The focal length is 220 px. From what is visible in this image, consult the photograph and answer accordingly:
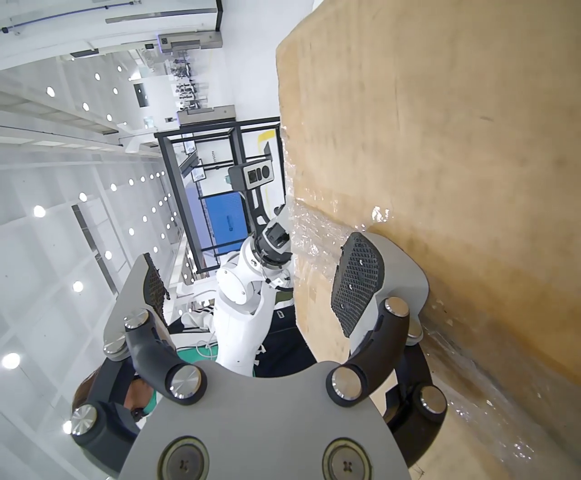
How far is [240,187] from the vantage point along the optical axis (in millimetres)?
284

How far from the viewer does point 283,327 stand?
81.0 centimetres

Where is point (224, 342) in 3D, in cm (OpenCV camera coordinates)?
(-9.1, 20.0, 41.2)

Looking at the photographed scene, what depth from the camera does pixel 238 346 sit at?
401mm

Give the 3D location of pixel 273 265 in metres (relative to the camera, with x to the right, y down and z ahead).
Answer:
(-0.002, 0.040, 0.306)

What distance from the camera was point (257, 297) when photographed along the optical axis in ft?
1.188

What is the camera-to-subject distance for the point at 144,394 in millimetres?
753

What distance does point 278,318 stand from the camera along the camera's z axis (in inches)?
32.77

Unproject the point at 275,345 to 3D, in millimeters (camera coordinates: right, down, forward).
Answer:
(8, 394, 787)

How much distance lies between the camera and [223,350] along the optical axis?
0.424m

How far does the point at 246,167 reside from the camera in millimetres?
278

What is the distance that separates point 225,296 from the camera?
1.274ft
